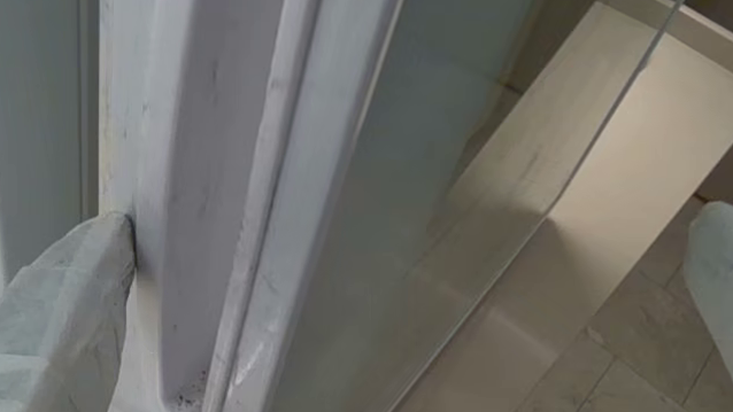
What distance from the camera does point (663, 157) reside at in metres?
0.644

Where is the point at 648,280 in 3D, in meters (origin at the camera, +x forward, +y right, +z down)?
(1.922, 0.723, 0.194)

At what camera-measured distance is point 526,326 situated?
46.6 centimetres

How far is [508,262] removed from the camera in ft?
1.578

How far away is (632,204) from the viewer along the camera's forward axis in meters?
0.587

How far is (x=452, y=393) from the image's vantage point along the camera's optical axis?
412 mm

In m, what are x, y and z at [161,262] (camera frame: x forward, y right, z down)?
(0.155, -0.043, 0.012)

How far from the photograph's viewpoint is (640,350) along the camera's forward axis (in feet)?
5.859

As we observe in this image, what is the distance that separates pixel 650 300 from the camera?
1.882m

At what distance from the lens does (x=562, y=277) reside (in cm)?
50.7

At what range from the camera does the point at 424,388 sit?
408mm
